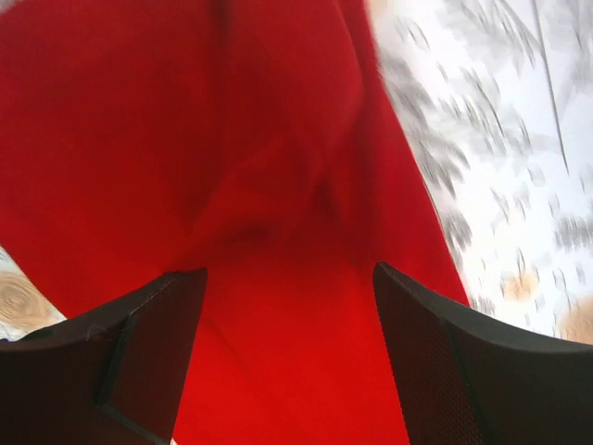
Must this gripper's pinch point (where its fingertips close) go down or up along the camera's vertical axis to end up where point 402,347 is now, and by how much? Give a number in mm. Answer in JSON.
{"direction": "down", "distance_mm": 19}

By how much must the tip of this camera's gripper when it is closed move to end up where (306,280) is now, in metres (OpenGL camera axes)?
(0.009, -0.008, -0.021)

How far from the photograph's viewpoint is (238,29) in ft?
0.40

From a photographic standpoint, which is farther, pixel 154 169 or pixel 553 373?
pixel 154 169

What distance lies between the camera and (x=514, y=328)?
8.0 cm

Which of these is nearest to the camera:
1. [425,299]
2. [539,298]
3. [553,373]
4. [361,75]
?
[553,373]

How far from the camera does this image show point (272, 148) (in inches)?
5.44

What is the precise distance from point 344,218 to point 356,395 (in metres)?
0.11

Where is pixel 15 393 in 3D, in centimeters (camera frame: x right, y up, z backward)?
(-4.0, -2.4, -5.2)

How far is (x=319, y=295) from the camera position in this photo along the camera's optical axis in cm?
17.5

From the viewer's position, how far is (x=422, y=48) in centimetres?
12.8

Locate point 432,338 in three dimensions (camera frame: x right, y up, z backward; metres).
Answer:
(0.034, -0.027, -0.086)

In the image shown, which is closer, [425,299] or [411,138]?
[425,299]

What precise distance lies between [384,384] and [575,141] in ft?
0.48

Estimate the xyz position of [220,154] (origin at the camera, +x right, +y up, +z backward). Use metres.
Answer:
(-0.027, 0.028, -0.144)

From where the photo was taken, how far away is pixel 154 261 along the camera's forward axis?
16.9cm

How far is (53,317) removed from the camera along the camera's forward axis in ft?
0.64

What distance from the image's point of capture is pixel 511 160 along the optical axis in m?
0.14

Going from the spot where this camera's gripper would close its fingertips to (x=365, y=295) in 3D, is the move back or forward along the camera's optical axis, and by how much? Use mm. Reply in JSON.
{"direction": "forward", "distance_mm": 25}

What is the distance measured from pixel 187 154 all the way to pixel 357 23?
79mm

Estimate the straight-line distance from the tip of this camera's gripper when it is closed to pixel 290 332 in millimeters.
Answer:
50

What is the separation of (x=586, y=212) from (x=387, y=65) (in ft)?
0.35

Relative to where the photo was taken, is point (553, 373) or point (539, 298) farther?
point (539, 298)

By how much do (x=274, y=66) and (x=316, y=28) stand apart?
0.02 m

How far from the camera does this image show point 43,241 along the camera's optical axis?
0.542 feet

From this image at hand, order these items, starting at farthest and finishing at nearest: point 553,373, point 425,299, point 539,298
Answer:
1. point 539,298
2. point 425,299
3. point 553,373

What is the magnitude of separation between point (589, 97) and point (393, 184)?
0.251 ft
